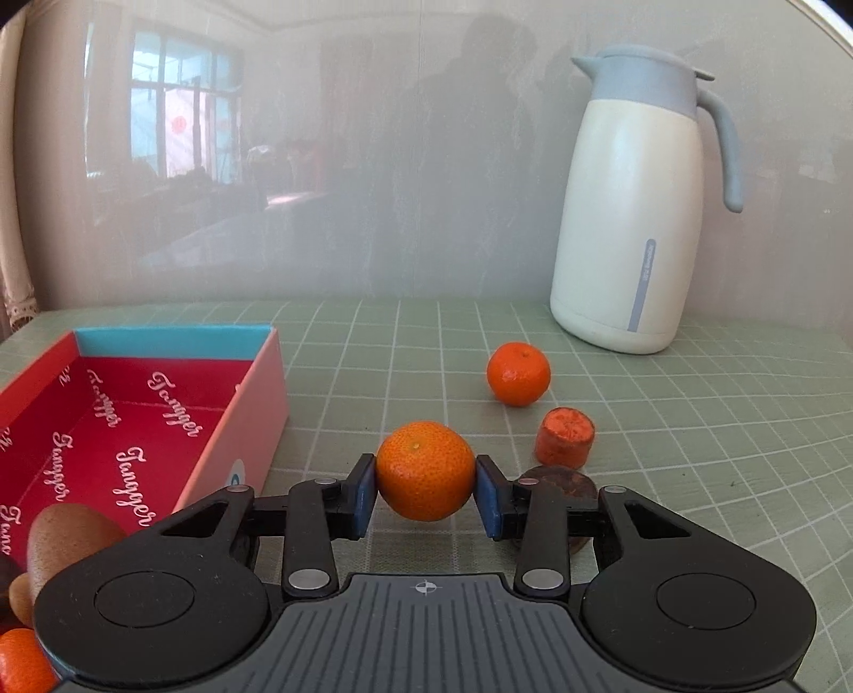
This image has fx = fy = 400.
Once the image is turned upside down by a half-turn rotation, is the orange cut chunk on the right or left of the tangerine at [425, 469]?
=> left
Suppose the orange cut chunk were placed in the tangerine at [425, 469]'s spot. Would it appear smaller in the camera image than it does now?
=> no
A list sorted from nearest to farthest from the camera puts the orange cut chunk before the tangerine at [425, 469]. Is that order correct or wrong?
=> wrong
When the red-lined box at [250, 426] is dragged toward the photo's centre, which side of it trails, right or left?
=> left
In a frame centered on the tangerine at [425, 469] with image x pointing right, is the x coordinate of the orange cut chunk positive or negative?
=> positive
